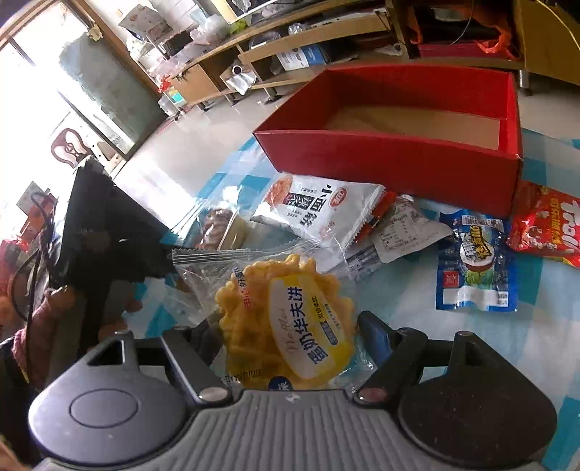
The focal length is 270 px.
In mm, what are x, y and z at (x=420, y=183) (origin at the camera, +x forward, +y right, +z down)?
(219, 115, -61)

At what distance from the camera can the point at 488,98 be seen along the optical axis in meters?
0.23

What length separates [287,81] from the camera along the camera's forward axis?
0.98m

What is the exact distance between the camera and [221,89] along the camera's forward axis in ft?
4.39

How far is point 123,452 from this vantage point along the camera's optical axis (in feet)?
0.10

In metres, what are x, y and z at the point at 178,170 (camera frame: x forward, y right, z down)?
(1.354, -0.627, -0.447)

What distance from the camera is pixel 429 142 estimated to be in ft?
0.57

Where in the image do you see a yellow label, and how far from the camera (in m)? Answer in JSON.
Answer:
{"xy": [290, 319], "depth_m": 0.117}

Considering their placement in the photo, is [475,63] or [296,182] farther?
[475,63]

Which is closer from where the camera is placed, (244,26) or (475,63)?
(475,63)

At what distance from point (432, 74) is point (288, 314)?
0.34 meters

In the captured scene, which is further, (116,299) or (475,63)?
(475,63)

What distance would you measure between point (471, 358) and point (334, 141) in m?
0.22

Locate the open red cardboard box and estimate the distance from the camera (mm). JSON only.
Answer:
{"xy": [395, 159], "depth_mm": 213}

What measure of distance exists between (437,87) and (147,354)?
15.63 inches

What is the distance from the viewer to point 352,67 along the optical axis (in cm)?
32.8

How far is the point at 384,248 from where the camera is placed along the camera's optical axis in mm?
210

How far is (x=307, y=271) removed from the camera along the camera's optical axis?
0.13 metres

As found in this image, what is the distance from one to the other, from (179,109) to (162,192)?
1191 mm
